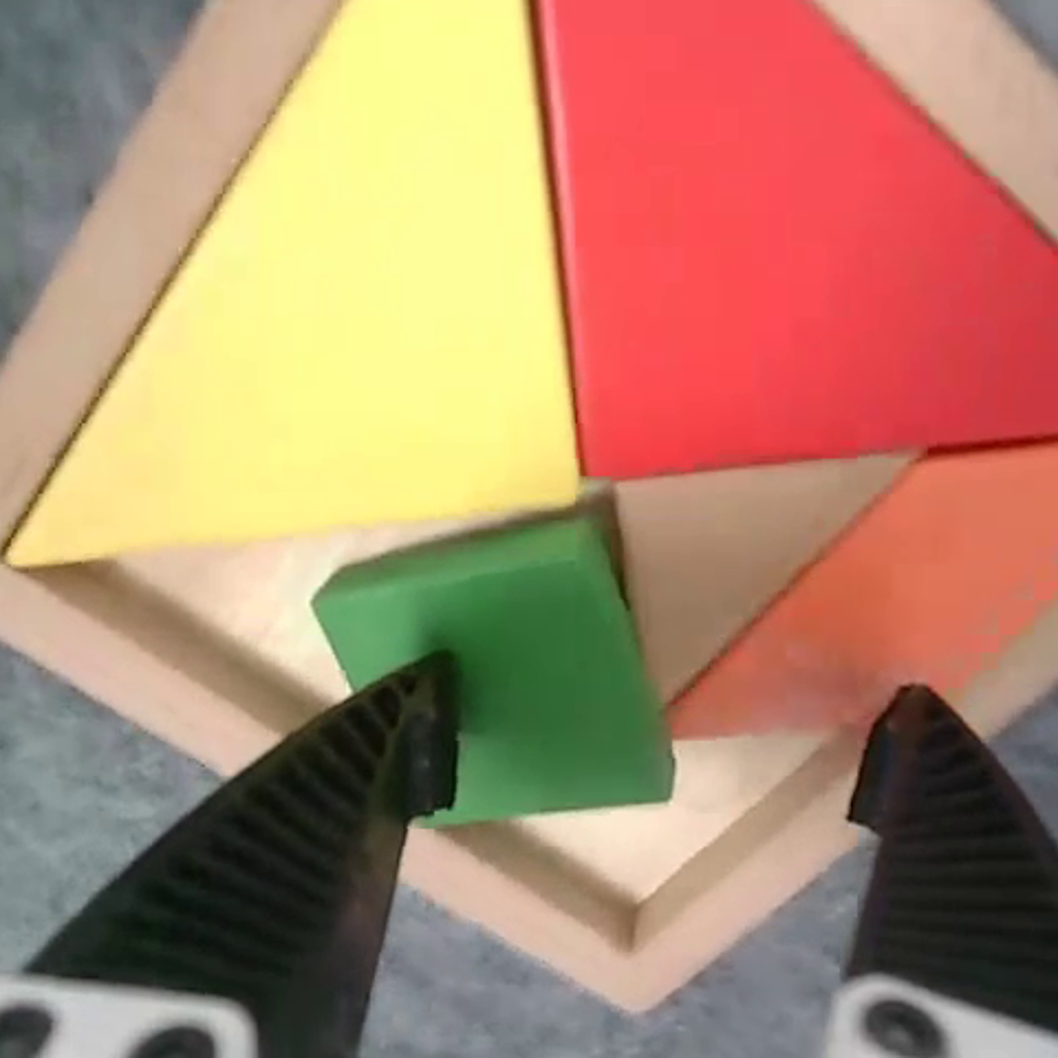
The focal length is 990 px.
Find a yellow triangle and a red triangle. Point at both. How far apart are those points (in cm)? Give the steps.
Yellow triangle: at (344, 362), depth ≈ 10.5 cm
Red triangle: at (805, 285), depth ≈ 10.2 cm
Offset in the image plane ≈ 4.8 cm
Depth offset = 10.5 - 10.2 = 0.3 cm
Distance = √(offset in the image plane² + depth offset²) = √(4.8² + 0.3²) = 4.8 cm
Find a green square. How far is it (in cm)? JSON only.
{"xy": [560, 706], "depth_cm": 11.9}
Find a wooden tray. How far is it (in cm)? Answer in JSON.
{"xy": [199, 640], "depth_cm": 12.6}
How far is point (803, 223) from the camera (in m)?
0.100
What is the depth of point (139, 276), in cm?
10.2
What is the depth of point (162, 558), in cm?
12.3
